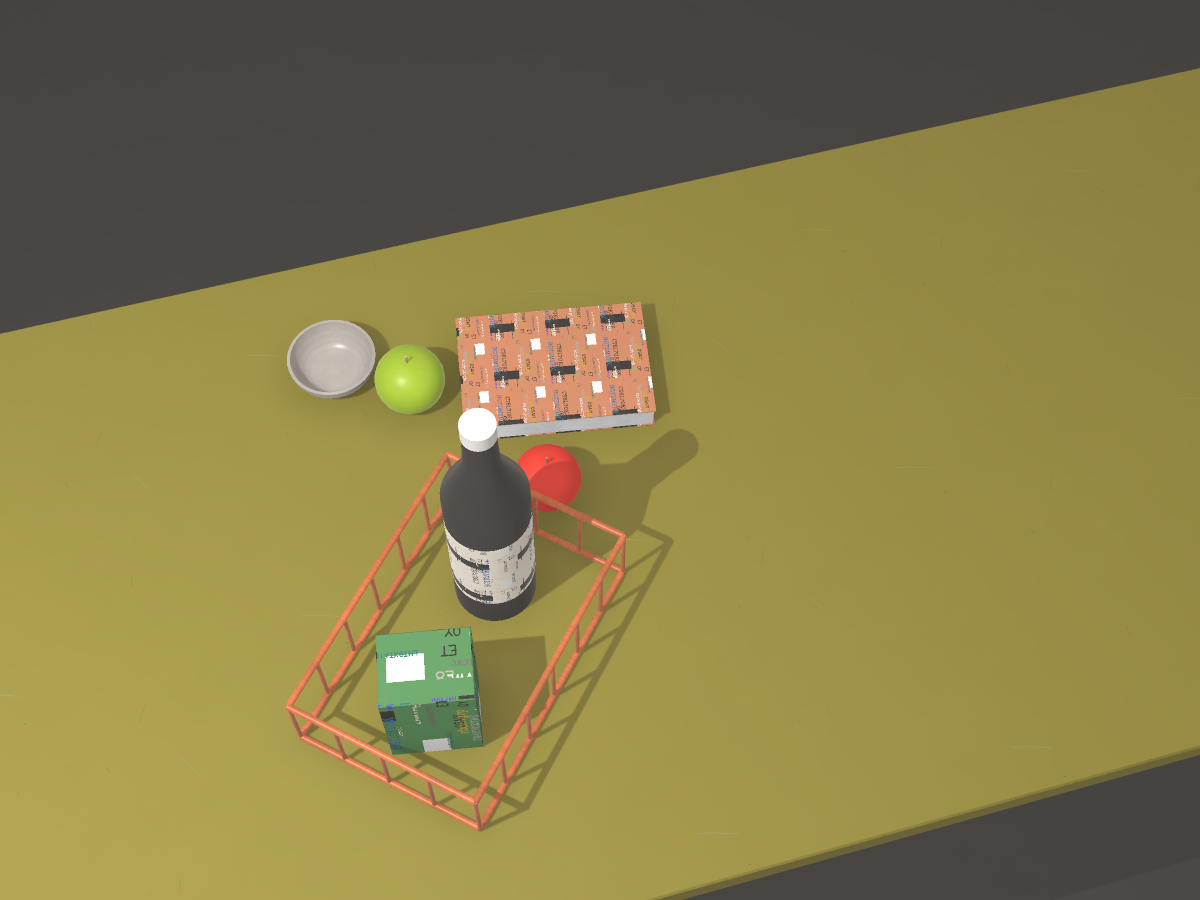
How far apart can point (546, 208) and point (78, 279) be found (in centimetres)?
69.9

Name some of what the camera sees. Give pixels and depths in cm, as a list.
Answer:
- book (557,369): 167.4 cm
- bottle (488,523): 140.6 cm

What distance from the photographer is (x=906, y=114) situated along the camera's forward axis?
2.672 meters

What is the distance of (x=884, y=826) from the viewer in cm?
148.5

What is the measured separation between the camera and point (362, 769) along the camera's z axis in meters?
1.500

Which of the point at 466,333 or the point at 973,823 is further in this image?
the point at 973,823

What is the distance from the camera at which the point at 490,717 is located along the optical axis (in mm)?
1530

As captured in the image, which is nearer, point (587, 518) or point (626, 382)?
point (587, 518)

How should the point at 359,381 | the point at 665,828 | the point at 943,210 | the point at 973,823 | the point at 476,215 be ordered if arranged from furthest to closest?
the point at 476,215
the point at 973,823
the point at 943,210
the point at 359,381
the point at 665,828

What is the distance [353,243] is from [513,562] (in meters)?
1.180

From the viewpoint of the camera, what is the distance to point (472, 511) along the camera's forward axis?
1.399 m

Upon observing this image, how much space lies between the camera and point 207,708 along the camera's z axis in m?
1.533

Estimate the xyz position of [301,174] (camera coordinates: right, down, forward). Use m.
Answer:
(-0.456, -0.420, 2.608)

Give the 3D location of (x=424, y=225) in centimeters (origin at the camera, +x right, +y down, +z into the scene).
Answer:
(-26.3, -33.7, 256.4)

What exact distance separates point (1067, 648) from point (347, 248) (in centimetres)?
135.4

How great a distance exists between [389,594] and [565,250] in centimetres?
42.3

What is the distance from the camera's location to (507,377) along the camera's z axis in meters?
1.669

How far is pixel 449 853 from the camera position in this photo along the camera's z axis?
1471mm
